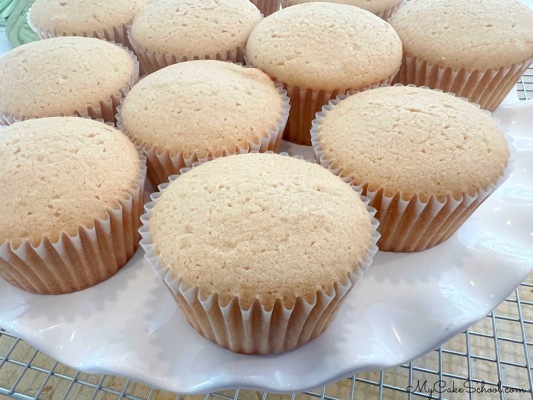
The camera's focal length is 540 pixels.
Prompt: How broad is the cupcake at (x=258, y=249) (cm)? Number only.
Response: 7.0

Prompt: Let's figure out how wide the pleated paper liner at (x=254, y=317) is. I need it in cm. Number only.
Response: 6.1

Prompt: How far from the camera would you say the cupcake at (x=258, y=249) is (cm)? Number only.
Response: 15.8

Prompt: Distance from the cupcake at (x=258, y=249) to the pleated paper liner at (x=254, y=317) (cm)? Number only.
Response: 2.0

